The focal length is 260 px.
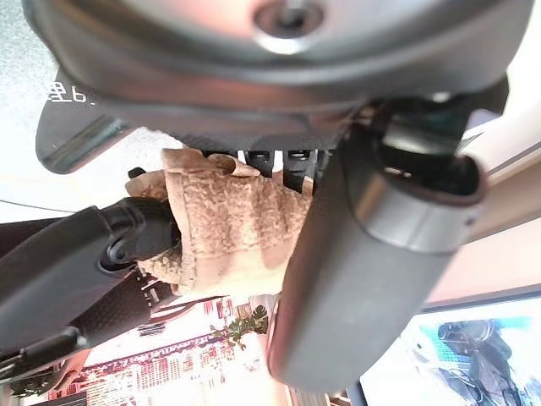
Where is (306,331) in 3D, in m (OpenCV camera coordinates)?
(0.007, 0.035, 0.077)

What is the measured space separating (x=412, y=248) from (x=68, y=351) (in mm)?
207

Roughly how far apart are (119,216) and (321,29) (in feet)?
0.345

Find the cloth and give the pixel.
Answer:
[237, 229]

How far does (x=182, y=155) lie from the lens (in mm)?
107

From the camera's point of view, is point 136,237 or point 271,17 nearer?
point 271,17

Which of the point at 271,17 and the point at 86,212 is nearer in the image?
the point at 271,17

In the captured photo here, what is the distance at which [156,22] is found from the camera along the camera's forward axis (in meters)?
0.050

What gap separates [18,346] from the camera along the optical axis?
0.398ft

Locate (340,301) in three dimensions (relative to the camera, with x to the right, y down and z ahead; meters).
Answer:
(0.015, 0.023, 0.066)

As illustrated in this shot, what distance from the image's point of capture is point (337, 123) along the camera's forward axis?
0.227 feet

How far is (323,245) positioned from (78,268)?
0.365ft

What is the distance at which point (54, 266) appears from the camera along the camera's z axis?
10.7 centimetres

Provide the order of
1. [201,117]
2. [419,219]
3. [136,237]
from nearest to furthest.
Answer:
[419,219]
[201,117]
[136,237]

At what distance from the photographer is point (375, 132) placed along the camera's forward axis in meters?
0.056

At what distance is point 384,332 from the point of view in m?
0.071

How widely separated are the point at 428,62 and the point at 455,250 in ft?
0.133

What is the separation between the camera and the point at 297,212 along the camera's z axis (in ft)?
0.385
